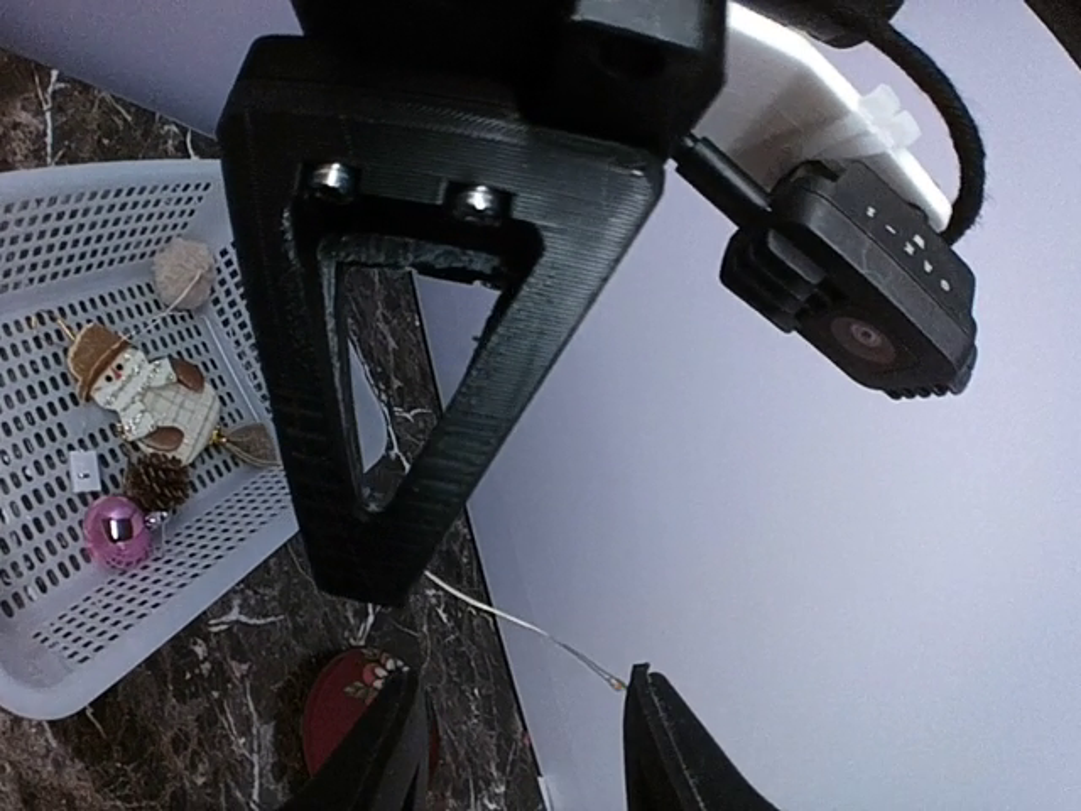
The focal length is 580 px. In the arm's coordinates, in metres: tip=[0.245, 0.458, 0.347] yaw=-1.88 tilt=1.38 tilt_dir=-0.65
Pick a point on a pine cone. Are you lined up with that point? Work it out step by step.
Pine cone: pixel (156, 480)
Going straight down, the gripper lands at: (80, 701)
Offset right in the picture ≈ 0.021 m
Offset up in the picture ≈ 0.155 m
Picture right, in the arm's axes = (cos(yaw), sin(yaw)) = (cos(-1.88), sin(-1.88)) = (-0.304, -0.953)
Picture up, in the arm's axes = (-sin(yaw), cos(yaw)) = (0.953, -0.304)
Move = offset right × picture right + offset up × picture up = 0.021 × (-0.304, -0.953) + 0.155 × (0.953, -0.304) = (0.141, -0.067) m
New position = tip + move = (0.245, 0.458) + (0.141, -0.067) = (0.386, 0.391) m
Distance to move = √(0.141² + (-0.067)²) = 0.156 m
Lined up (within 0.02 m)? 0.156 ≥ 0.02, so no
